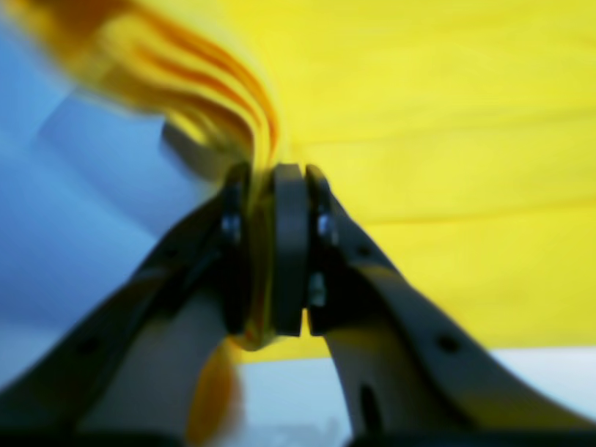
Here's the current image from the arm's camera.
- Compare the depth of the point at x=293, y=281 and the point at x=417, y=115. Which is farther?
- the point at x=417, y=115
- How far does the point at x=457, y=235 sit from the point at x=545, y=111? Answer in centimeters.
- 7.2 cm
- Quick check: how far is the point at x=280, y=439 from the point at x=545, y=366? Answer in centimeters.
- 12.8 cm
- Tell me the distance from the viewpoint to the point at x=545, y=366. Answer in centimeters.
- 19.1 cm
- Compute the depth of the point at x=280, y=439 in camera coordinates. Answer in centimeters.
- 19.7 cm
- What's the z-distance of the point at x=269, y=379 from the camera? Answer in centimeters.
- 19.7 cm
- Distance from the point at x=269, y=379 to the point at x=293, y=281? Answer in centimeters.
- 12.2 cm
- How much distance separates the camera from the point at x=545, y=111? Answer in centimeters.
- 19.1 cm
